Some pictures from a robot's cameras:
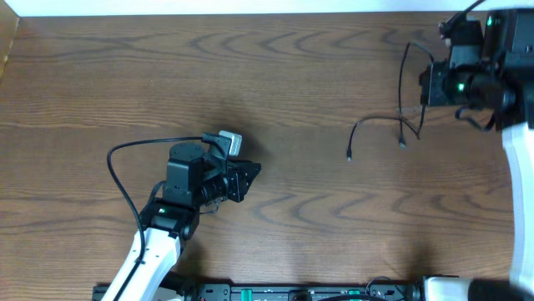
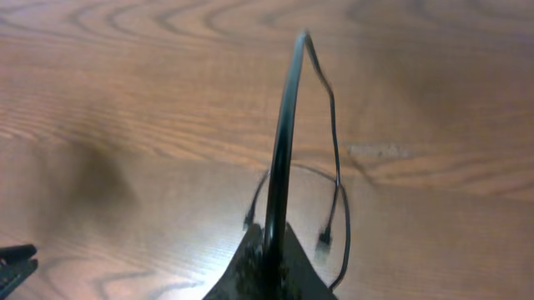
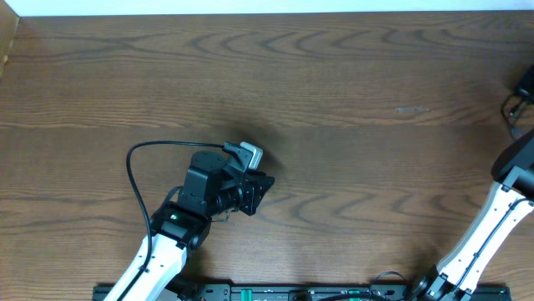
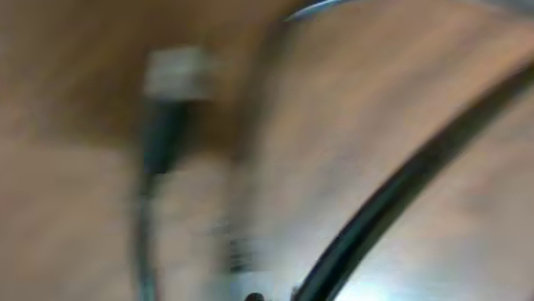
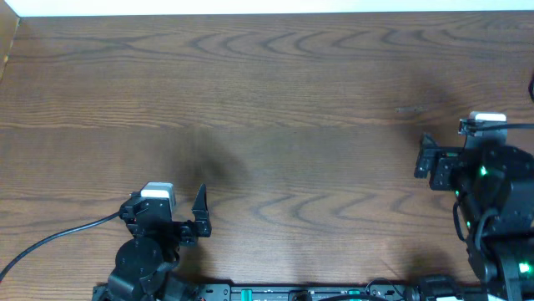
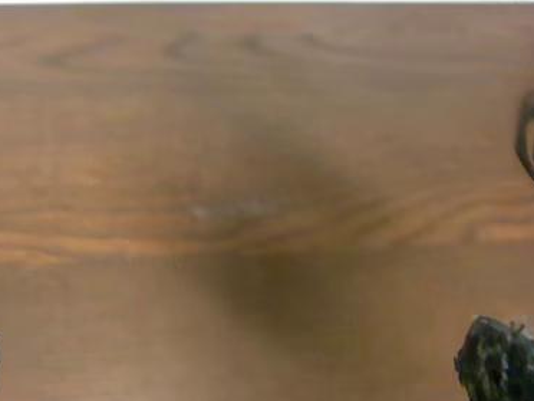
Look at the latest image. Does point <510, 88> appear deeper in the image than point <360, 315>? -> Yes.
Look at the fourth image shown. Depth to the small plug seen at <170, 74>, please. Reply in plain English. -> 12.7 centimetres or so.
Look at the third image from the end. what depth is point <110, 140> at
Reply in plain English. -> About 12.8 centimetres.
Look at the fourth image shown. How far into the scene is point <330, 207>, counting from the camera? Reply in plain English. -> 13.8 centimetres from the camera.
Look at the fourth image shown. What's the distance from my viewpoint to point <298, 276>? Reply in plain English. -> That's 14.1 centimetres.
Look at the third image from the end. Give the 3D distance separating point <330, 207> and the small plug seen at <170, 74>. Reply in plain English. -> 6.3 centimetres or so.
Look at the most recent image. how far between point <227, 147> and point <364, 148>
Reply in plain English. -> Looks like 14.2 centimetres.
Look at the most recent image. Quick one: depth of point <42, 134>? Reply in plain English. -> Its depth is about 44.9 centimetres.
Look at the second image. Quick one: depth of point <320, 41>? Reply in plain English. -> About 42.5 centimetres.
